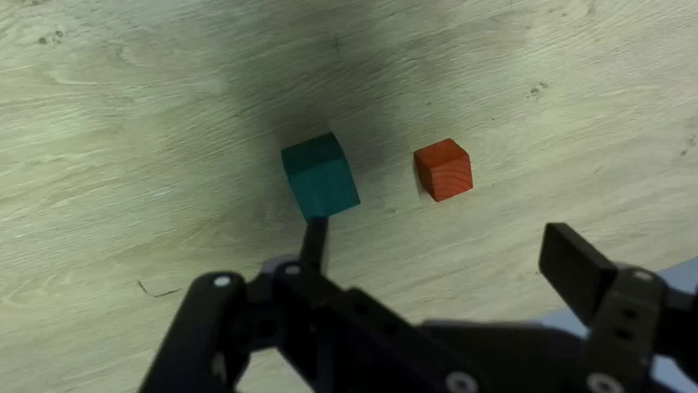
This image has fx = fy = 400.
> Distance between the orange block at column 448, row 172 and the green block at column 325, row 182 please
0.118 m.
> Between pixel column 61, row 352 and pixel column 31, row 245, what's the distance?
0.134 m.
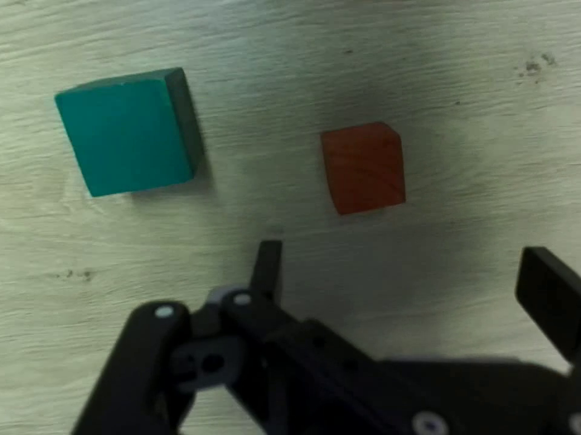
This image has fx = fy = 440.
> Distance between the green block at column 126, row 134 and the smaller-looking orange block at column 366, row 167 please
0.126 m.
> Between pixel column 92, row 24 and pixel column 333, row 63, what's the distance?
0.128 m.
